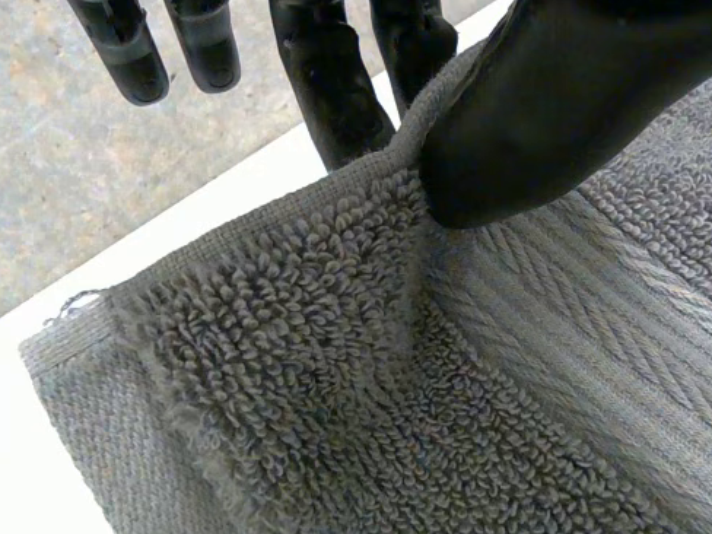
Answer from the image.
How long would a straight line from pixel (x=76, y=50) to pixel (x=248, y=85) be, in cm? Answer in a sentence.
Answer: Pixel (x=76, y=50) and pixel (x=248, y=85) are 15.0 cm apart.
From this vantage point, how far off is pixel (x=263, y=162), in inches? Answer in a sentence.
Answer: Pixel (x=263, y=162) is at a depth of 20.8 in.
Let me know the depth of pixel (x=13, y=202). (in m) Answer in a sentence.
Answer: In this image, the depth of pixel (x=13, y=202) is roughly 0.513 m.
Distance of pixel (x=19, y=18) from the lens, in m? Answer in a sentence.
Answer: In camera coordinates, pixel (x=19, y=18) has a depth of 0.476 m.
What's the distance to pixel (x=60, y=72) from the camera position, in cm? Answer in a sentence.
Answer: Pixel (x=60, y=72) lies at roughly 49.7 cm from the camera.
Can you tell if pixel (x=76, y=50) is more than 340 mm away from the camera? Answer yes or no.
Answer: yes
